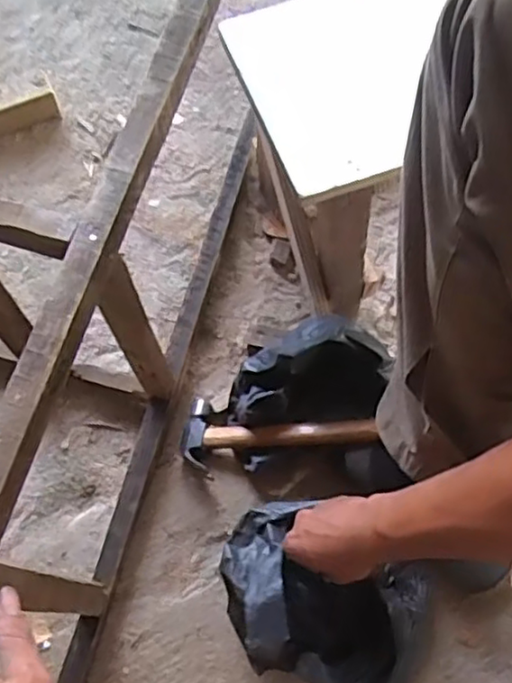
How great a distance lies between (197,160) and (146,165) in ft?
1.373

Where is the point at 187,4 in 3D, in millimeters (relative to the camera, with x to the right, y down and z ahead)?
(-52, -259, 535)

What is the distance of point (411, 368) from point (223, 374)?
314 mm

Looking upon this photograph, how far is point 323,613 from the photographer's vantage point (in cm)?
63.4

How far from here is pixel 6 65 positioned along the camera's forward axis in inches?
38.24

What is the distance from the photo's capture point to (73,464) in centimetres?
74.6

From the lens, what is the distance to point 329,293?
75.3 centimetres

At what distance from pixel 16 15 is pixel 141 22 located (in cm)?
17.9

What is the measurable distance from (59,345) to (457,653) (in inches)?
20.22

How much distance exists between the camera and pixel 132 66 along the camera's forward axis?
0.975 m

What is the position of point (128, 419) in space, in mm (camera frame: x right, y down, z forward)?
(-147, 92, 773)

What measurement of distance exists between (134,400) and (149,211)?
0.258 metres

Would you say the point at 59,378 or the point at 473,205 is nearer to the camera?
the point at 473,205

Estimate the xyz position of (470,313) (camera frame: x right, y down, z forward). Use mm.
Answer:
(154, -20, 474)

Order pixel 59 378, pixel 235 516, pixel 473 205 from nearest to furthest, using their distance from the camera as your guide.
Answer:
pixel 473 205, pixel 59 378, pixel 235 516

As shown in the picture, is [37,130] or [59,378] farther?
[37,130]

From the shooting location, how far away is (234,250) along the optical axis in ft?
2.827

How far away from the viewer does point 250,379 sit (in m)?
0.720

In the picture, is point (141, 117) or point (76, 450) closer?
point (141, 117)

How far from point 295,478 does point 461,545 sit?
11.42 inches

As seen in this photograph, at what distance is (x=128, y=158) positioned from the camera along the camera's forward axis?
0.485 meters

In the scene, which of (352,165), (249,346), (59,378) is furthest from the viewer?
(249,346)

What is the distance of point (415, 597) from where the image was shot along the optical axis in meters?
0.643
